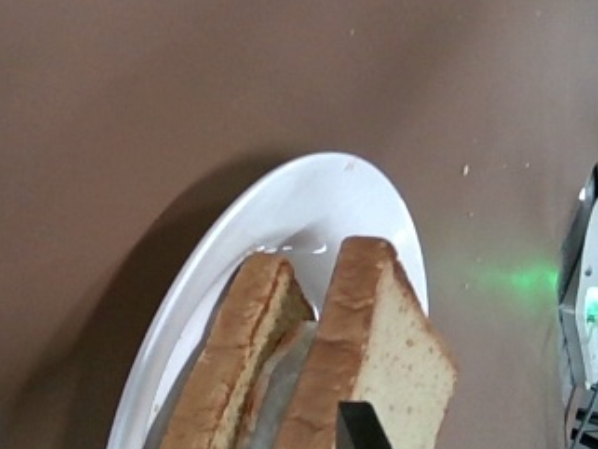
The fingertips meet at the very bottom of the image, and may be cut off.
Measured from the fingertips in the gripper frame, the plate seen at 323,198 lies 55 mm to the right, 34 mm up and 130 mm forward.
